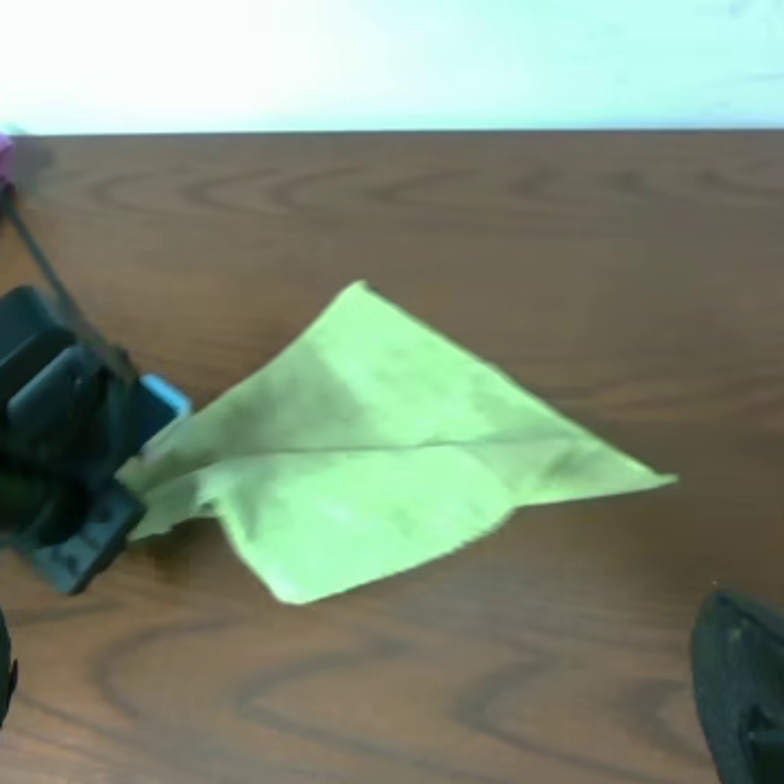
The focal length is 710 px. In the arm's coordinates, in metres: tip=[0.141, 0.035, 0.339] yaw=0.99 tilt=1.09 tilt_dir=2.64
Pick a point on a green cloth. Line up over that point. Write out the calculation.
Green cloth: at (373, 449)
Spot straight below the gripper: below the image
Gap right in the image ≈ -0.031 m
Gap up in the image ≈ 0.251 m
Image right, in the arm's axes = (cos(yaw), sin(yaw)) = (cos(0.99), sin(0.99)) = (0.549, 0.836)
Image up, in the arm's axes = (-sin(yaw), cos(yaw)) = (-0.836, 0.549)
Move = gap right · image right + gap up · image up = -0.031 · (0.549, 0.836) + 0.251 · (-0.836, 0.549) = (-0.227, 0.112) m
Target = tip + move = (0.141, 0.035) + (-0.227, 0.112) = (-0.086, 0.147) m
Length of the move = √((-0.227)² + 0.112²) = 0.253 m
Lined up already (within 0.02 m)? 0.253 ≥ 0.02, so no
